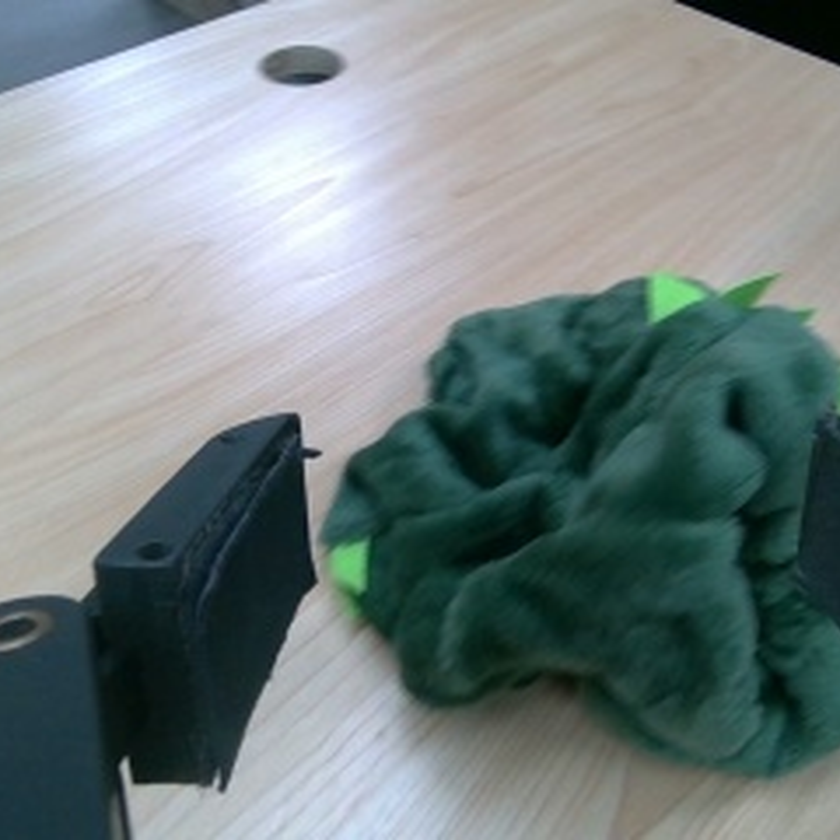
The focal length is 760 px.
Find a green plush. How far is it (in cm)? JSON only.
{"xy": [621, 509], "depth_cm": 17.4}
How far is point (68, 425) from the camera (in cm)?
27.5
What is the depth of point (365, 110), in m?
0.416
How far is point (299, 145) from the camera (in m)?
0.393
